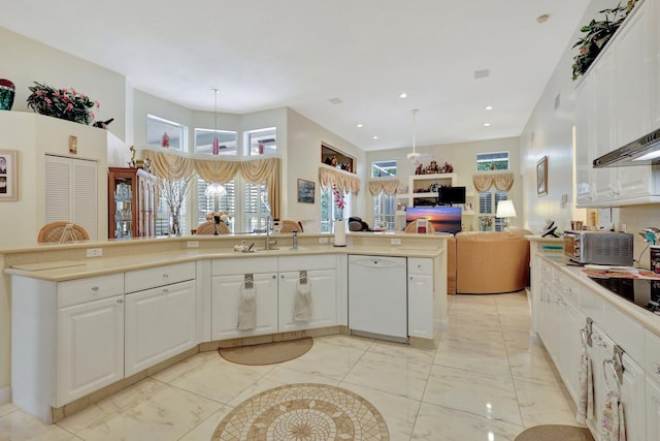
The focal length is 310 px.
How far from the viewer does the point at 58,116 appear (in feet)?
12.9

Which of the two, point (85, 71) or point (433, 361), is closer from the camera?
point (433, 361)

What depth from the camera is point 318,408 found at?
2055 millimetres

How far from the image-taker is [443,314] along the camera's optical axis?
3.55 metres

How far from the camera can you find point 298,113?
6758 mm

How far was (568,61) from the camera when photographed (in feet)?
13.1

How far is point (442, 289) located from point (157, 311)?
2.87 m

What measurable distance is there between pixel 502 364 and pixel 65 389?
3247mm

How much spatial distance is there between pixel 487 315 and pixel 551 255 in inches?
59.0

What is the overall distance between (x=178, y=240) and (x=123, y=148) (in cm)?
280

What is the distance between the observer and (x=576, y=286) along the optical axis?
1.87m

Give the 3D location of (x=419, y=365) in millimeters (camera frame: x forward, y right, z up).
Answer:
(2678, 771, -1247)

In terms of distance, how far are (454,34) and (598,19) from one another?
4.53 ft

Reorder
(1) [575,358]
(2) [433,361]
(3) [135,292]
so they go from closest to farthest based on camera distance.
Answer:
(1) [575,358] < (3) [135,292] < (2) [433,361]

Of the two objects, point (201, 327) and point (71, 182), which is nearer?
point (201, 327)

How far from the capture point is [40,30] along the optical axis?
3.79 meters

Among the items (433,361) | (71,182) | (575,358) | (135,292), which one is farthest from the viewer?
(71,182)

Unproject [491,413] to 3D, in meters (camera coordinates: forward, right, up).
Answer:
(2.01, 1.05, -1.25)

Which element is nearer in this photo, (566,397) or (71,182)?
(566,397)

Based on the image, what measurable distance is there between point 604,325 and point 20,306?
11.1ft

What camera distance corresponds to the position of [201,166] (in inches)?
255

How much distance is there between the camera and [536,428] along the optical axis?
187cm

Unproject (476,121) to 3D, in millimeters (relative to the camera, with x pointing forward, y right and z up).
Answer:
(7270, 3446, 2322)
